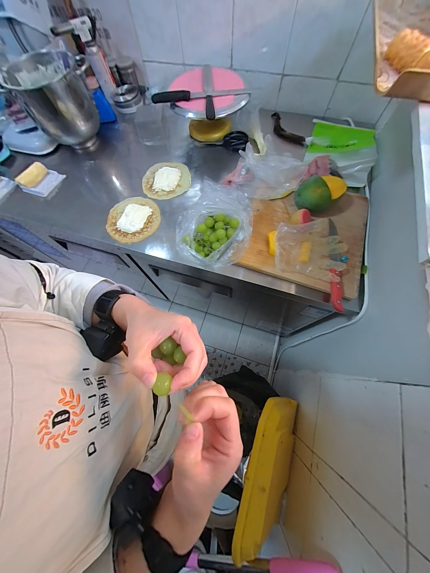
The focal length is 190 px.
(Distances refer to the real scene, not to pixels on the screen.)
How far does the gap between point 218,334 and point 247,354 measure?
219 millimetres

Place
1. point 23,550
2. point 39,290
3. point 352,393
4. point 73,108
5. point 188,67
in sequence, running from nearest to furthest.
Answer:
point 23,550, point 39,290, point 352,393, point 73,108, point 188,67

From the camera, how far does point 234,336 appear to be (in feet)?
4.076

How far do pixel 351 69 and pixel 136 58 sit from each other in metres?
0.810

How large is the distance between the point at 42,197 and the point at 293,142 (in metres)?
0.952

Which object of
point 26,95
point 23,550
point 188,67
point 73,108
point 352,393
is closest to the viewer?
point 23,550

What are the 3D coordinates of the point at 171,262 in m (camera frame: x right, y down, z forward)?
(-0.135, -0.074, 0.596)

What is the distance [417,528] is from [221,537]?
862 millimetres

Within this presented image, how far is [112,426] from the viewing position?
0.223m

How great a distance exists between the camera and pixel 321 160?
2.048 feet

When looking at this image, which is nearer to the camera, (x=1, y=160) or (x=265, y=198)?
(x=265, y=198)

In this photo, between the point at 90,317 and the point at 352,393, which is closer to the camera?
the point at 90,317

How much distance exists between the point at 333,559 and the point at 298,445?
10.34 inches

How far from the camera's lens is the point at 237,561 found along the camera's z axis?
420mm

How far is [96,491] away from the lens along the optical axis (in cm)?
18.7

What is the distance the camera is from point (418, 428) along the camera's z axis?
289 mm

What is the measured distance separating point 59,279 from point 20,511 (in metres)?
0.259

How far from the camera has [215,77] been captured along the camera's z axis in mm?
681

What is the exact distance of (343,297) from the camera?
19.88 inches

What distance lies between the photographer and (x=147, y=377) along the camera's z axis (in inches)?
7.03

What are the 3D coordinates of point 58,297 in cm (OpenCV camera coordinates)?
(-23.4, 1.6, 29.1)

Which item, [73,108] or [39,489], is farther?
[73,108]

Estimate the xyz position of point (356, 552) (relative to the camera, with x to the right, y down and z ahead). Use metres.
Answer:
(0.242, 0.454, 0.331)
